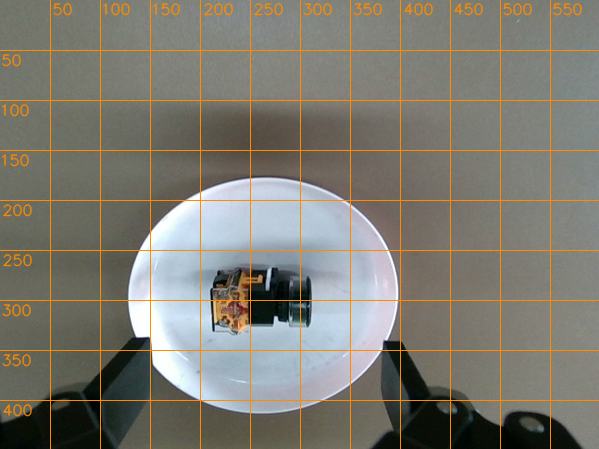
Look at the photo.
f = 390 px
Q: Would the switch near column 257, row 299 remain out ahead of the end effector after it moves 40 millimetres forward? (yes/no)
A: Yes.
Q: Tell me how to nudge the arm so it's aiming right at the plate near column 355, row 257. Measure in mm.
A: Right: 54 millimetres / up: 10 millimetres.
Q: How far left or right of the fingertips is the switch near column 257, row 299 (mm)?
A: Left: 13 millimetres.
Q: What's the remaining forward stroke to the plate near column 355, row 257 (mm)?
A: 118 millimetres.
